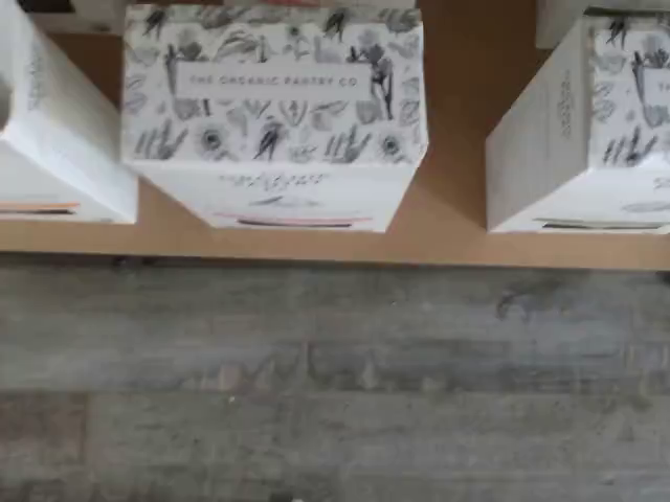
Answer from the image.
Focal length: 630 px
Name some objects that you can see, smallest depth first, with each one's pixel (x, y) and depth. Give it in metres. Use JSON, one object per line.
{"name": "white patterned box", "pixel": [245, 116], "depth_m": 0.249}
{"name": "white patterned box", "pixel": [585, 146], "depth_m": 0.252}
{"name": "white patterned box", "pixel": [60, 161], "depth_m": 0.307}

